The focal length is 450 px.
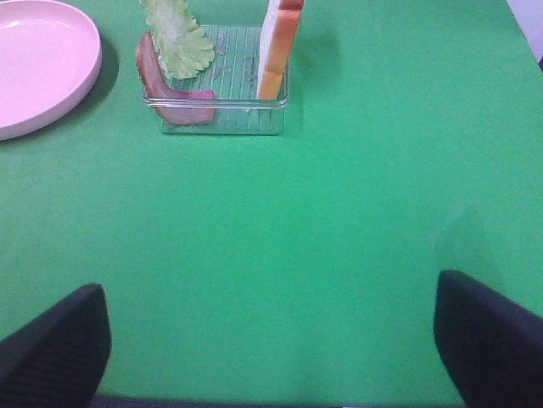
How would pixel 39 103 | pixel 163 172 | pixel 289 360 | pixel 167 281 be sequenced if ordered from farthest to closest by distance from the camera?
pixel 39 103 > pixel 163 172 > pixel 167 281 > pixel 289 360

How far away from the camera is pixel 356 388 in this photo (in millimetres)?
313

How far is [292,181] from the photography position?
1.329ft

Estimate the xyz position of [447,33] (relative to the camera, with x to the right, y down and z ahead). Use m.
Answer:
(0.203, -0.197, 0.519)

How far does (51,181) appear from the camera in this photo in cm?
40.1

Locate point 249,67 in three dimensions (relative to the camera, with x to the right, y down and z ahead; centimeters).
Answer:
(-2.4, -14.8, 48.4)

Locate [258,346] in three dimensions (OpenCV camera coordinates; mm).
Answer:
(-9, 103, 327)

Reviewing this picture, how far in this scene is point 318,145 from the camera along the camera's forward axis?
42.8cm

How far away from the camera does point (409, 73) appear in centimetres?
48.4

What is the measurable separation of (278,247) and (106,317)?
0.256 m

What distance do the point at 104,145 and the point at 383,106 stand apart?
0.913ft

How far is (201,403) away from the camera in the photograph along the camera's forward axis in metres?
0.308

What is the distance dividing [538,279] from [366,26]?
0.330m

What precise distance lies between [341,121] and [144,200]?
20.4 centimetres

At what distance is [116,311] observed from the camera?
1.113ft

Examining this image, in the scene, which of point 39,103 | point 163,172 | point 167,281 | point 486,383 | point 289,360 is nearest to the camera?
point 486,383

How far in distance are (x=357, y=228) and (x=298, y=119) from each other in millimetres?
131

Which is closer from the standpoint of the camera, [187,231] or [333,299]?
[333,299]

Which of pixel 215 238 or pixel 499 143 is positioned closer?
pixel 215 238

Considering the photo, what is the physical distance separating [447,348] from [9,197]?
39.0 cm

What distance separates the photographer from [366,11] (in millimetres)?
541

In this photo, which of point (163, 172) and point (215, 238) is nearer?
point (215, 238)

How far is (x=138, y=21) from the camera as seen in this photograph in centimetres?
52.5
